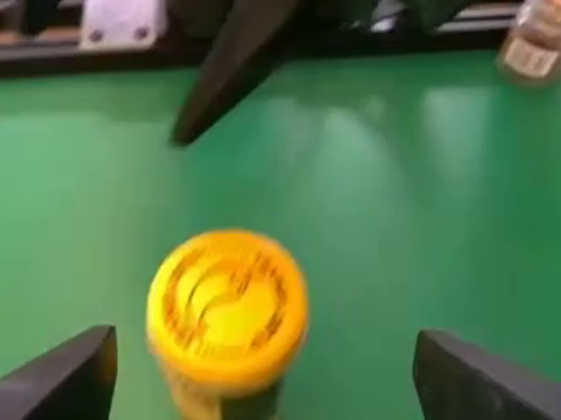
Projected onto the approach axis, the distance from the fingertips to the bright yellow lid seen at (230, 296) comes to 50 mm.
